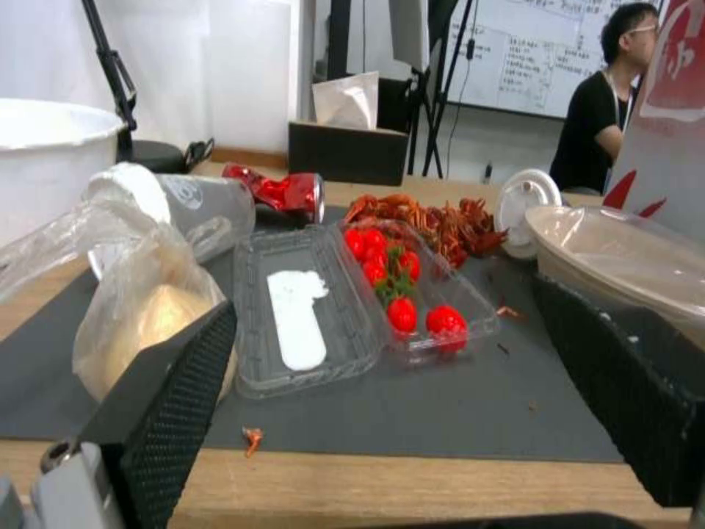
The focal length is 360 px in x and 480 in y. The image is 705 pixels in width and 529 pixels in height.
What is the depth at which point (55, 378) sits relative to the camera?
0.242 m

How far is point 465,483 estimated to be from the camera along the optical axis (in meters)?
0.208

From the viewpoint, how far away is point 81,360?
20.1 centimetres

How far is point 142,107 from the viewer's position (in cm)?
74.2

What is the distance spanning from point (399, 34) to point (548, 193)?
1156mm

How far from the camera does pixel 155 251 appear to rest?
0.704 ft

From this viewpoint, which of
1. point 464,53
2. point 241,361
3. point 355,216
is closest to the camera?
point 241,361

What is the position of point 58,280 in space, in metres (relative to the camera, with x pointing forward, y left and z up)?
(0.338, 0.280, -0.008)

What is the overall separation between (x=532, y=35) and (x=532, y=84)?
0.248 m

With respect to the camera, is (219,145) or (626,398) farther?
(219,145)

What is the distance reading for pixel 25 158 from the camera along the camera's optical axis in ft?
1.035

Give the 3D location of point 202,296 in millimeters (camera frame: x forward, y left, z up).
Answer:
(227, 95, -13)

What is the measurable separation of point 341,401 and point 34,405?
0.643ft

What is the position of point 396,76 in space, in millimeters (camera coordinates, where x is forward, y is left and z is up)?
(2641, -340, 1069)

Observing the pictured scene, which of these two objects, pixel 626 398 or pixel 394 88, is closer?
pixel 626 398

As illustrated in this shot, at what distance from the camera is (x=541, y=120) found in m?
2.792

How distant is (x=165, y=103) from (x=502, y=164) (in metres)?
2.737

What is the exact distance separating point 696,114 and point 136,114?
0.919 meters

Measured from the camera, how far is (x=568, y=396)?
0.274 m

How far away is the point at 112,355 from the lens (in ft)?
0.652

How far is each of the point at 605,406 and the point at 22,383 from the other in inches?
12.63

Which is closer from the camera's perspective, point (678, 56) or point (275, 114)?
point (678, 56)

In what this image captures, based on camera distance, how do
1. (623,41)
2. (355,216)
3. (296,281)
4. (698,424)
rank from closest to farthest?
(698,424)
(296,281)
(355,216)
(623,41)
